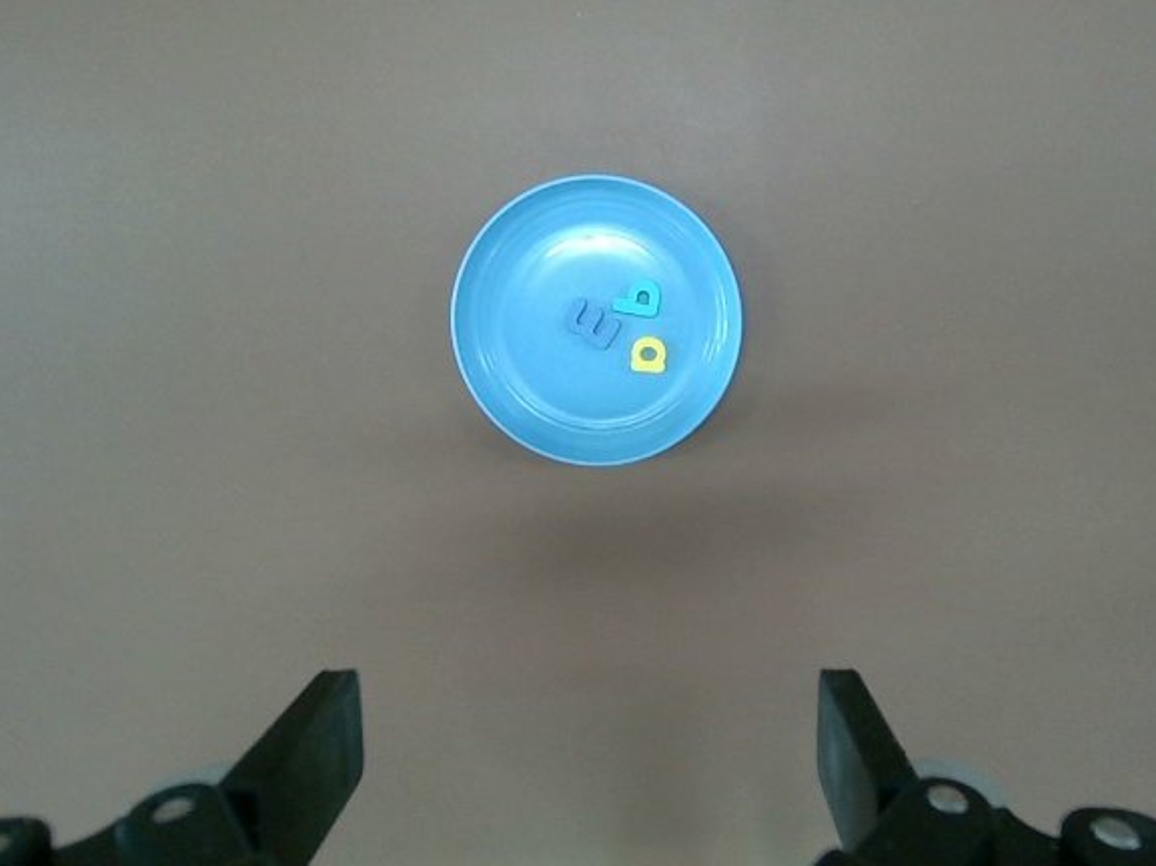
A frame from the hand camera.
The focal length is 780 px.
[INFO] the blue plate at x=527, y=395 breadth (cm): 19.7
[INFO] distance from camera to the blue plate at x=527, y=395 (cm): 54.9
